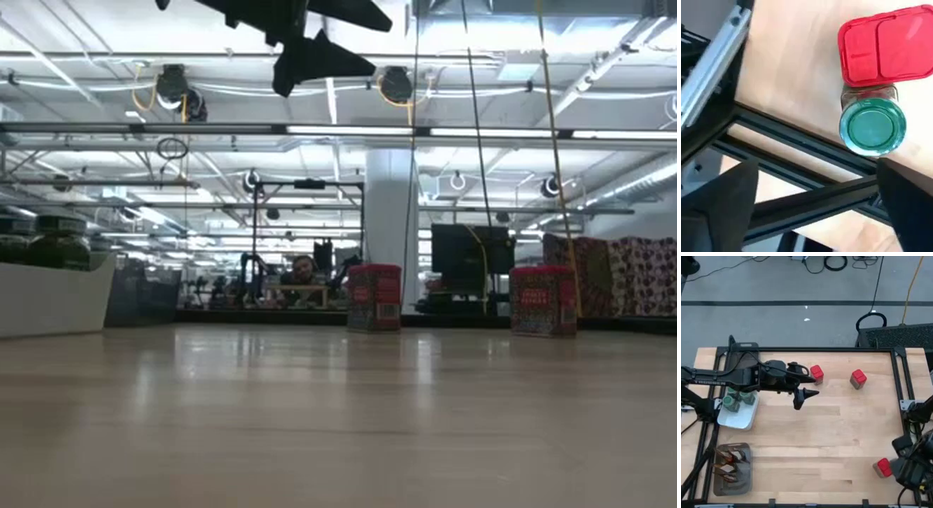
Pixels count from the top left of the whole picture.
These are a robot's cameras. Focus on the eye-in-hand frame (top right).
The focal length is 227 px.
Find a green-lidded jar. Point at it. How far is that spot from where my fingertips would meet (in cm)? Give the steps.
Where the fingertips would meet: pixel (817, 165), depth: about 10.9 cm
Green-lidded jar: pixel (872, 127), depth: about 15.1 cm
Ahead = object depth - fingertip depth = 15.1 - 10.9 = 4.2 cm
Right of the fingertips: about 4.1 cm
Down from the fingertips: about -1.8 cm
Total distance = sqrt(ahead^2 + right^2 + down^2) = sqrt(4.2^2 + 4.1^2 + (-1.8)^2) = 6.1 cm
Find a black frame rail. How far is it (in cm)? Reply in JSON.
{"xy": [780, 136], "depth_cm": 27.7}
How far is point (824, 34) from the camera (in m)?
0.23
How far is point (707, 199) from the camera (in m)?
0.07
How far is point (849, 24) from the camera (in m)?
0.15
